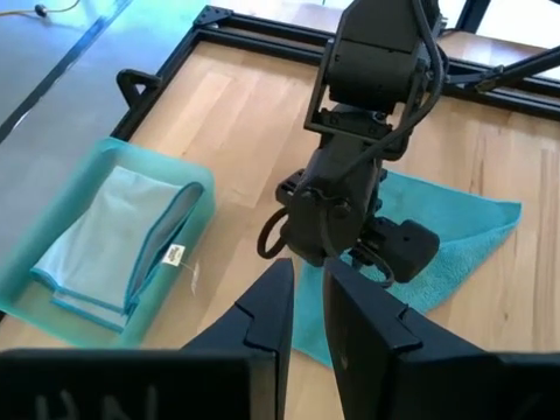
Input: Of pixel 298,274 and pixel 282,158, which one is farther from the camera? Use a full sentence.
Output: Comparing pixel 298,274 and pixel 282,158, the more distant object is pixel 282,158.
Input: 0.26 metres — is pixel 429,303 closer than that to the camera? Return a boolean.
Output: false
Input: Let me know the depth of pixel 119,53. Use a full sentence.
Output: The photo places pixel 119,53 at a depth of 2.011 metres.
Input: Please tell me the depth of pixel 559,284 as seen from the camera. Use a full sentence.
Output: In this image, the depth of pixel 559,284 is roughly 0.475 metres.
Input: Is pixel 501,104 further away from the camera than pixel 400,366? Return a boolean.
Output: true
